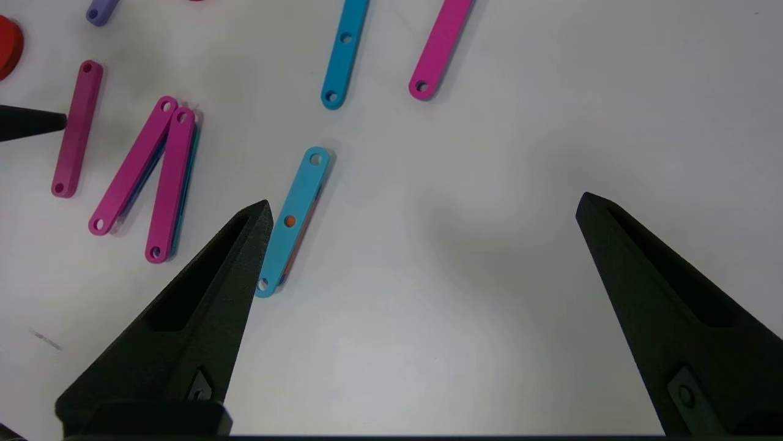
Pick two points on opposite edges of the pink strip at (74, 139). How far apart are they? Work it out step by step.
Physical size ≈ 12.7 cm
Opposite edges: (61, 197), (93, 61)
Apparent size = √((93 - 61)² + (197 - 61)²) = 140 px
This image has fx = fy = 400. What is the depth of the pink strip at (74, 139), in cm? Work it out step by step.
Depth = focal length × physical size / apparent size = 400 × 12.7 / 140 = 36.3 cm
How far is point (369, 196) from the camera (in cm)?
30.0
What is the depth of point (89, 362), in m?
0.319
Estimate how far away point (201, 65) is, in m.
0.347
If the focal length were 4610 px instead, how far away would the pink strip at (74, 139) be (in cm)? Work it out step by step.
Depth = focal length × physical size / apparent size = 4610 × 12.7 / 140 = 418.2 cm
